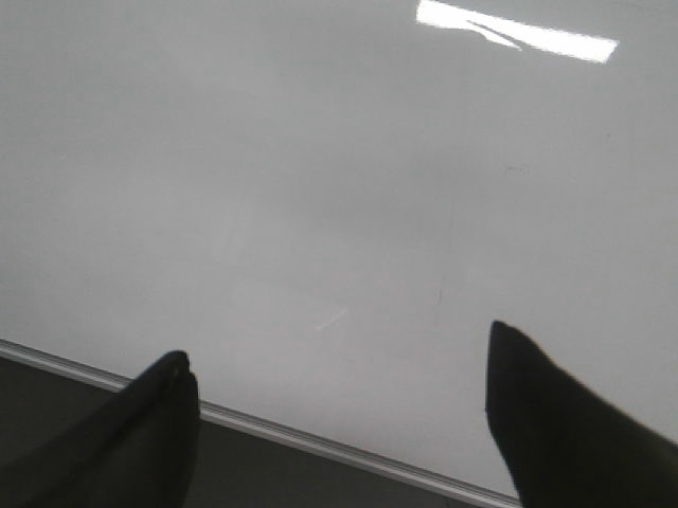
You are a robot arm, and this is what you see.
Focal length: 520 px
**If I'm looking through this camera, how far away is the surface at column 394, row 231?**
33.6cm

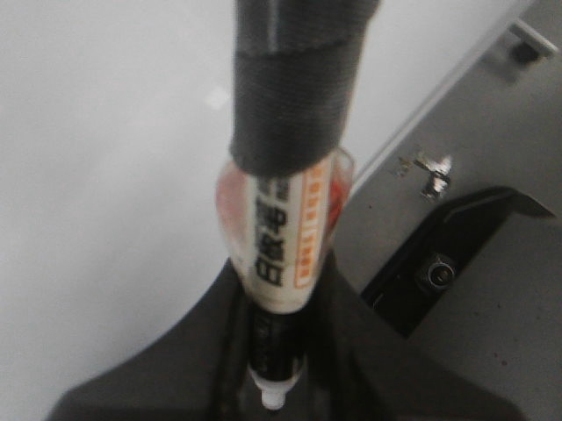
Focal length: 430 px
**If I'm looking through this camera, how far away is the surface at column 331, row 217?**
8.1cm

